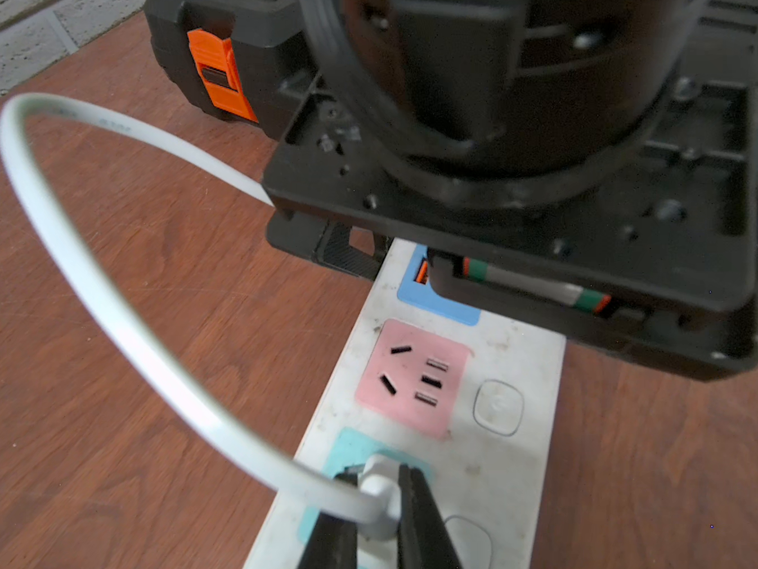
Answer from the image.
Question: The power strip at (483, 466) left of the gripper? (Y/N)
Answer: N

Question: The gripper needs to line up with the white plug; what side-to-side move does that take? (Unit: millimeters) Tell me briefly.
Answer: Looks like 2 millimetres left.

Question: What is the vertical displacement of the white plug from the gripper axis in the gripper frame? (Unit: millimeters) Tell me briefly.
Answer: You need 8 millimetres up.

Question: How far ahead along the tool axis is the power strip from the TCP? (Unit: millimeters) Tell me briefly.
Answer: It's 19 millimetres.

